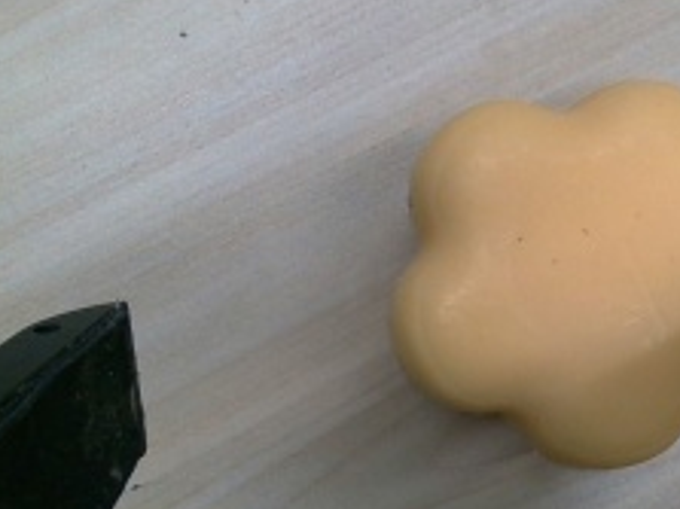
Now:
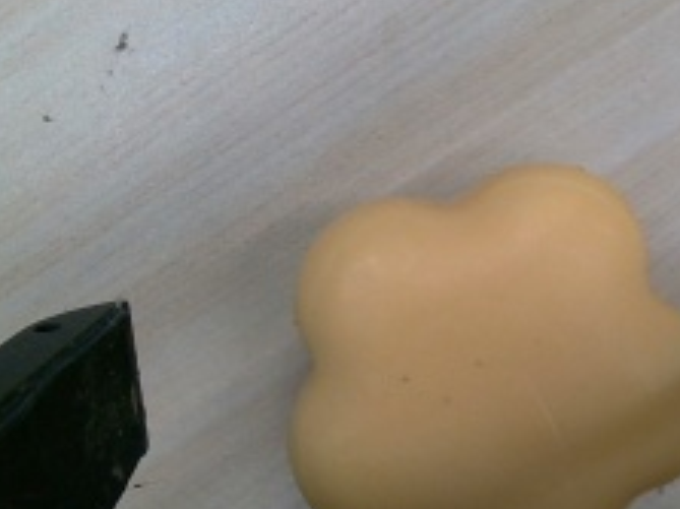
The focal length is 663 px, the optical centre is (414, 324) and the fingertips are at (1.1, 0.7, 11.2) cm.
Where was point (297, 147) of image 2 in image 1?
[405, 80]
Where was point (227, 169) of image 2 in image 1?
[339, 93]
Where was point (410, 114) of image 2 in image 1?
[507, 62]
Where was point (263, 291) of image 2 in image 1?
[358, 206]
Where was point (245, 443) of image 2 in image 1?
[327, 343]
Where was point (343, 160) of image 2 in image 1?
[445, 95]
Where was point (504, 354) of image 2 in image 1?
[603, 235]
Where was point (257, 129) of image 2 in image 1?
[370, 61]
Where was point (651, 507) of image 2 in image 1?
out of view
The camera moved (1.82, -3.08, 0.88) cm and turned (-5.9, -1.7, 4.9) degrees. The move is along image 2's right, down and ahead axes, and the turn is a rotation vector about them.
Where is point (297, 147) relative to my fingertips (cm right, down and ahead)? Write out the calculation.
In image 1: (405, 80)
Lens distortion: small
Corrected for the turn = (405, 80) rotated by (5.9, 1.7, -4.9) degrees = (400, 0)
Parallax in y = 0 - 147 = -147 px
Pixels from centre = 0 - 324 = -324 px
Depth = (focal length × move down - pixels from centre × move ahead) / parallax = (663 × (-3.08) - (-324) × 0.88) / (-147) = (-2042.04 - (-285.12)) / (-147) = -1756.92 / (-147) = 12.0 cm
Right of the camera = (x - centre x) × depth / focal length = (297 - 414) × 12.0 / 663 = -2.1 cm
Down from the camera = (y - centre y) × depth / focal length = (147 - 324) × 12.0 / 663 = -3.2 cm
From the fingertips = (right, down, depth) - fingertips = (-2.1, -3.2, 12.0) - (1.1, 0.7, 11.2) = (-3.2, -3.9, 0.8) cm
Would the fingertips close on that exact spot? no
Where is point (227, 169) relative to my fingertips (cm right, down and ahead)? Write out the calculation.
In image 1: (339, 93)
Lens distortion: small
Corrected for the turn = (339, 93) rotated by (5.9, 1.7, -4.9) degrees = (333, 21)
Parallax in y = 21 - 169 = -148 px
Pixels from centre = 21 - 324 = -303 px
Depth = (focal length × move down - pixels from centre × move ahead) / parallax = (663 × (-3.08) - (-303) × 0.88) / (-148) = (-2042.04 - (-266.64)) / (-148) = -1775.4 / (-148) = 12.0 cm
Right of the camera = (x - centre x) × depth / focal length = (227 - 414) × 12.0 / 663 = -3.4 cm
Down from the camera = (y - centre y) × depth / focal length = (169 - 324) × 12.0 / 663 = -2.8 cm
From the fingertips = (right, down, depth) - fingertips = (-3.4, -2.8, 12.0) - (1.1, 0.7, 11.2) = (-4.5, -3.5, 0.8) cm
Would the fingertips close on that exact spot? no
